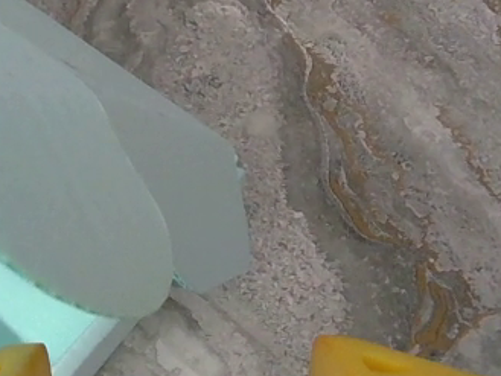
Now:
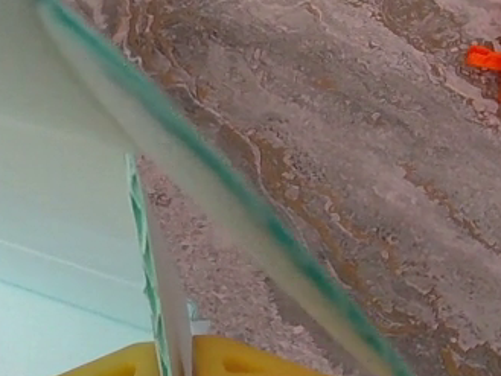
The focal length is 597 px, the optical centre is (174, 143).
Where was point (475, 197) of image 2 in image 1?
[497, 150]
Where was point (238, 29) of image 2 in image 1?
out of view
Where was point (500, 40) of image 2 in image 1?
out of view
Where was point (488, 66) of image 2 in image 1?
out of view
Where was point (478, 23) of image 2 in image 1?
out of view
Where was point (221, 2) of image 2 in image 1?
out of view
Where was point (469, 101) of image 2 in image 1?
out of view
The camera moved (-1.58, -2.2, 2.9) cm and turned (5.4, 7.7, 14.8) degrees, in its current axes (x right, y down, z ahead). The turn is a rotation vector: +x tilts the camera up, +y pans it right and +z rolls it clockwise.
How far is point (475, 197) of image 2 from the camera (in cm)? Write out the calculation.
Same point in image 1: (497, 150)
Lens distortion: small
Corrected for the turn = (497, 150) rotated by (-5.4, -7.7, -14.8) degrees = (399, 136)
Disparity in x = 399 - 475 = -76 px
Pixels from centre = 399 - 174 = 225 px
Depth = (focal length * move right - pixels from centre * move ahead) / disparity = (597 * (-1.58) - 225 * 2.9) / (-76) = (-943.26 - 652.5) / (-76) = -1595.76 / (-76) = 21.0 cm
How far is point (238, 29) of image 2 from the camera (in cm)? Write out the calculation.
Same point in image 1: out of view, so can't triangulate
Depth: about 25.3 cm
